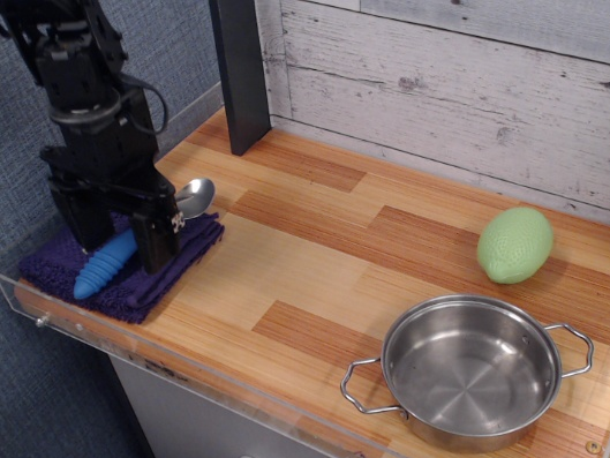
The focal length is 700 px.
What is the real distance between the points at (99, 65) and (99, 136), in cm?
3.9
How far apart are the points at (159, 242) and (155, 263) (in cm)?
1.4
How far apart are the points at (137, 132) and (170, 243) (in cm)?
7.4
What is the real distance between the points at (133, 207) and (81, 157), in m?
0.040
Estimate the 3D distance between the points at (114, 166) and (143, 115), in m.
0.036
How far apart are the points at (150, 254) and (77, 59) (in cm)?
12.1
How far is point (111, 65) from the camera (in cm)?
37.8
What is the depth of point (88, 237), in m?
0.465
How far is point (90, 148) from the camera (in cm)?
39.9
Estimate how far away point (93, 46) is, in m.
0.375
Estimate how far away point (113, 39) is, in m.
0.386
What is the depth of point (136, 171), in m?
0.422
